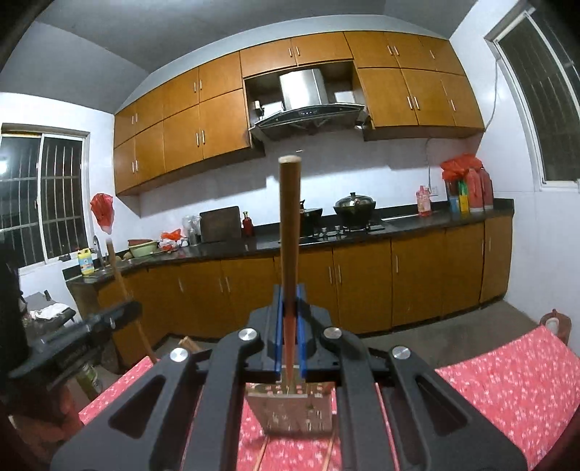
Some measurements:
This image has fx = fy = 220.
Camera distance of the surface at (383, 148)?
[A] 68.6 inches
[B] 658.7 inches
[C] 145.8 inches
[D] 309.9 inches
[A]
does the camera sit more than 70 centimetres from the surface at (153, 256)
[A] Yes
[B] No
[A]
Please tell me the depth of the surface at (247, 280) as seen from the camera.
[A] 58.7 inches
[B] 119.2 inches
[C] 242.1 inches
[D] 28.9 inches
[A]
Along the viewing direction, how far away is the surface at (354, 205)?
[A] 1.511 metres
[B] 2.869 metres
[A]
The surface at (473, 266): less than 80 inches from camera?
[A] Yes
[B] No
[A]
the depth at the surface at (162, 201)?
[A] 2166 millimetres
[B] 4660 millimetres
[A]
